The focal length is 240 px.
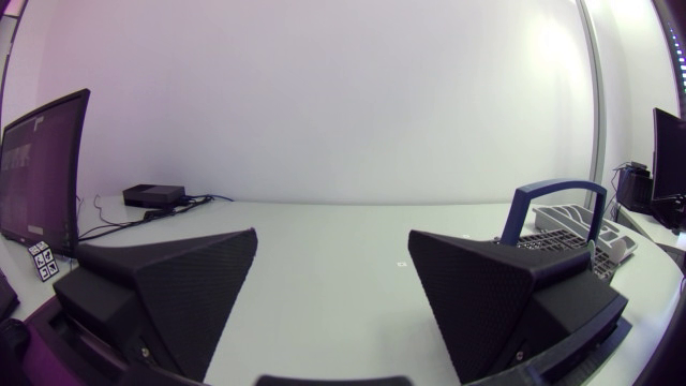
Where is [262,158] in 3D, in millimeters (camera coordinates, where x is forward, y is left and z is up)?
(794, 238, 56)

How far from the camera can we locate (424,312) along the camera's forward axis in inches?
11.75

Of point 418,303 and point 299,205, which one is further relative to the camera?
point 299,205

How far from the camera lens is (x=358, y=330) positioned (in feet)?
0.893

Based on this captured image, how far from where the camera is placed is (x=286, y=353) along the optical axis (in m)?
0.229

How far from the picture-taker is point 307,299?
337mm

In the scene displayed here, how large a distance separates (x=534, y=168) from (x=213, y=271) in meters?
1.189

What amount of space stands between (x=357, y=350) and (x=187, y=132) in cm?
86.0

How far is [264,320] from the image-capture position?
28.3cm

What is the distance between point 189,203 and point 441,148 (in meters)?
0.897

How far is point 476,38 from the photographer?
701 millimetres

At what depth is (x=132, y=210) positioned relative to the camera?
62.3cm

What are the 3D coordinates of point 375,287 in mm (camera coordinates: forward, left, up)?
(369, -71, -188)

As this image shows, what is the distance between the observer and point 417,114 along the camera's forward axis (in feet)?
2.512

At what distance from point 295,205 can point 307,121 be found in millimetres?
277

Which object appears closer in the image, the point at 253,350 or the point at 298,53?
the point at 253,350

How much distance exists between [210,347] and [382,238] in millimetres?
532

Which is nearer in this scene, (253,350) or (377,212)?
(253,350)

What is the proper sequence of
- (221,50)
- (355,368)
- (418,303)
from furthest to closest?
(221,50)
(418,303)
(355,368)

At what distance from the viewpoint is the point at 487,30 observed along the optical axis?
69.1 centimetres

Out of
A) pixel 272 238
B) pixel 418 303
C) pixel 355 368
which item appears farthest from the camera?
pixel 272 238

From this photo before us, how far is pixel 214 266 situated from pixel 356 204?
0.774 m

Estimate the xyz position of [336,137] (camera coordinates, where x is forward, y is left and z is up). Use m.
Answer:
(0.782, -0.010, 0.120)
